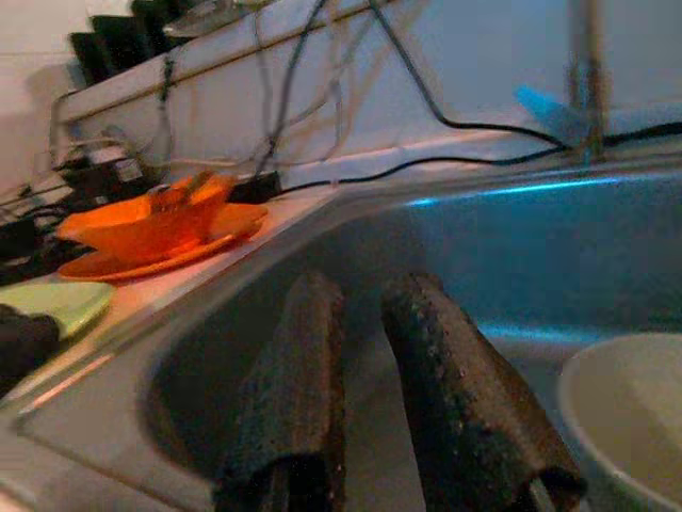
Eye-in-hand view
the spot at (141, 324) or the spot at (556, 89) in front: spot at (141, 324)
camera depth of the spot at (466, 127) (centimetres): 44.1
the spot at (34, 479) compared to the spot at (221, 127), nearer: spot at (34, 479)
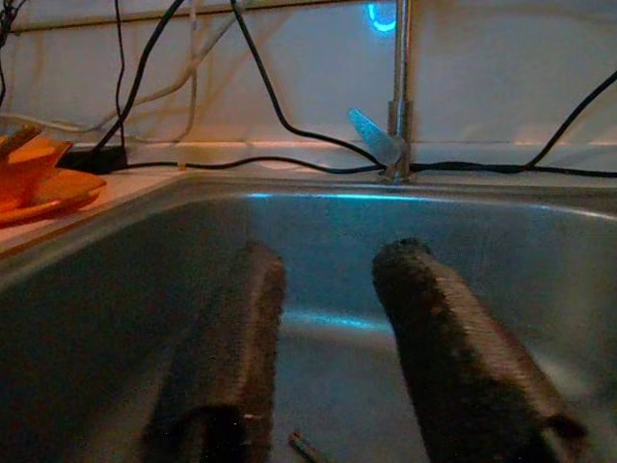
the spot at (226, 323) or the spot at (211, 100) in front: spot at (226, 323)
camera depth of the spot at (370, 230) (centimetres): 41.3
